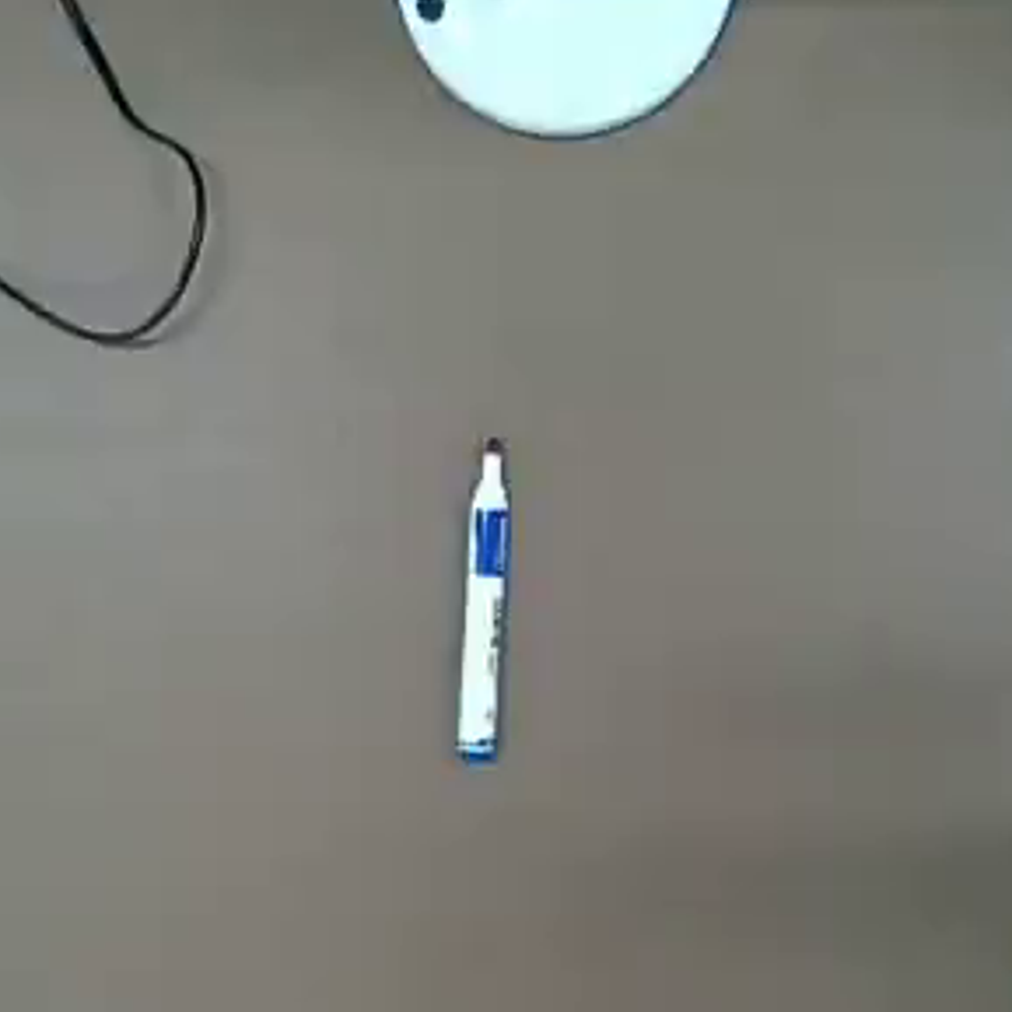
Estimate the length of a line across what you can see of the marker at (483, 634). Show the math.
Real span ≈ 13.6 cm
Endpoints: (476, 762), (494, 443)
Apparent span = √((494 - 476)² + (762 - 443)²) = 320 px
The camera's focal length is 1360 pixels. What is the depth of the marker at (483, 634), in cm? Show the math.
Distance from the camera = focal length × real span / apparent span = 1360 × 13.6 / 320 = 57.8 cm
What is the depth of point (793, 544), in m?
0.58
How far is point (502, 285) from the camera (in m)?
0.57
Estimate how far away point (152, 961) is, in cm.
61.1
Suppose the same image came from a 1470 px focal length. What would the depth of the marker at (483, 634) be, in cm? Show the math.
Distance from the camera = focal length × real span / apparent span = 1470 × 13.6 / 320 = 62.5 cm
